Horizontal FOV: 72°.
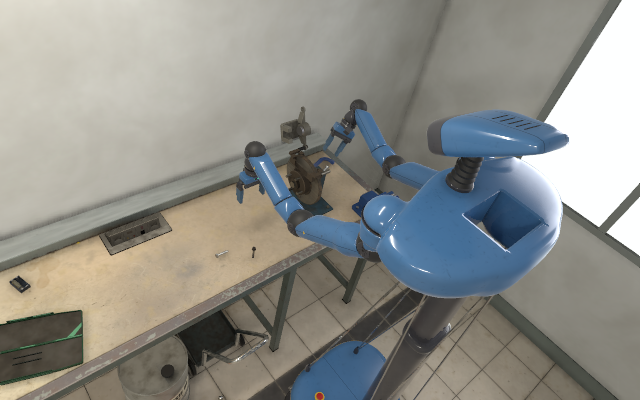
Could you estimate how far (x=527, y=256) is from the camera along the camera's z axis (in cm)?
107.8

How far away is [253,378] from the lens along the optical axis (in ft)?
7.865

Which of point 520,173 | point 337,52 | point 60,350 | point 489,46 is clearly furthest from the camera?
point 489,46

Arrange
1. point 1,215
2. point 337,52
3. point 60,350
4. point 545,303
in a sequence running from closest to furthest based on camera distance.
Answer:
point 60,350, point 1,215, point 337,52, point 545,303

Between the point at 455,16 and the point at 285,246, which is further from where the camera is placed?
the point at 455,16

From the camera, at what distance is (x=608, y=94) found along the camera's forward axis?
6.751 feet

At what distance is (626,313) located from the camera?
7.734 ft

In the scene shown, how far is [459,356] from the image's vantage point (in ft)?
8.916

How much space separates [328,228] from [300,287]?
1594 mm

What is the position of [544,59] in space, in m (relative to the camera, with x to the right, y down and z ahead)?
(1.134, -0.710, 2.226)

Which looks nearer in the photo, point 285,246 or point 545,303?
point 285,246

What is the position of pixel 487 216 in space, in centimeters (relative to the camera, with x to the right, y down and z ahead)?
(49.5, 4.9, 130.3)

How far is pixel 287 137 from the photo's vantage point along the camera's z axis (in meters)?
1.926

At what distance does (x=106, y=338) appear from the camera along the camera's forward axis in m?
1.504

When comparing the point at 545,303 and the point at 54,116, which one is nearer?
the point at 54,116

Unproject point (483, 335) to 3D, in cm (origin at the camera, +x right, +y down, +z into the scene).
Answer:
(106.0, 87.9, 285.8)

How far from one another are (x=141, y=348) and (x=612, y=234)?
2.270 metres

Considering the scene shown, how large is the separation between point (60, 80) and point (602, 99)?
7.466ft

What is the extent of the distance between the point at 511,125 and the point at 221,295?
1200mm

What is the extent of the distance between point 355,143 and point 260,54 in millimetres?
1124

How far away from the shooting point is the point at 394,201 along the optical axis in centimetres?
113.9

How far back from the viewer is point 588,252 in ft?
7.873

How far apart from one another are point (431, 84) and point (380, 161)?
4.113ft
